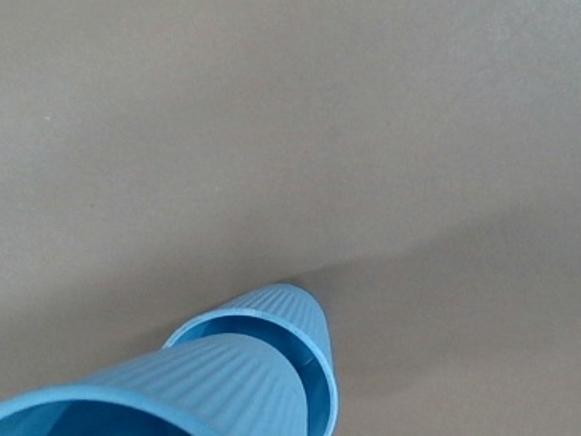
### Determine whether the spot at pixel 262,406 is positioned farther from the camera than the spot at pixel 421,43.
No.

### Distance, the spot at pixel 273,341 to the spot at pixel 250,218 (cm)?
7.7

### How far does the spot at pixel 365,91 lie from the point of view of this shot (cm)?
33.8

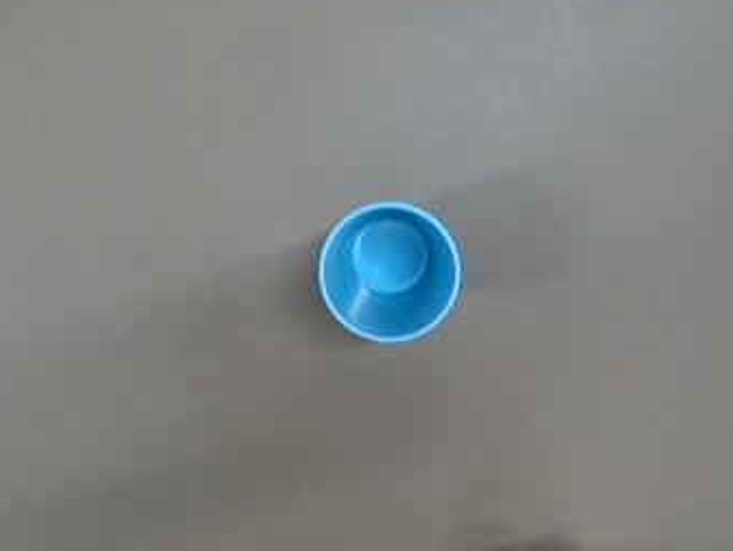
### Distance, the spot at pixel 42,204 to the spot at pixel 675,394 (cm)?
47.1

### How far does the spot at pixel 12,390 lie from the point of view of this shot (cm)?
62.2

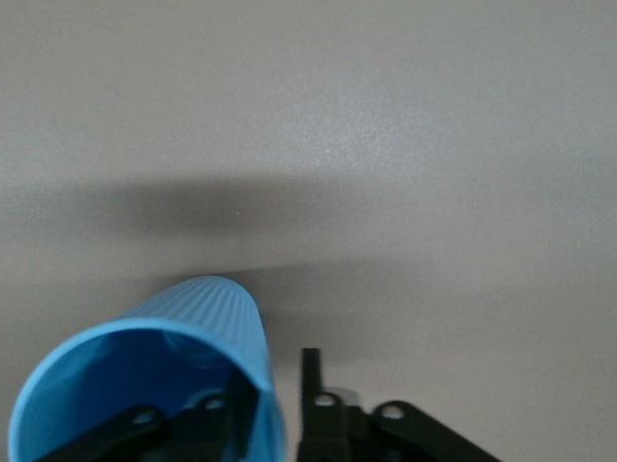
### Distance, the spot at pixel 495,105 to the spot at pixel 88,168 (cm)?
21.9

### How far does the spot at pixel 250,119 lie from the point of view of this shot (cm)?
20.7

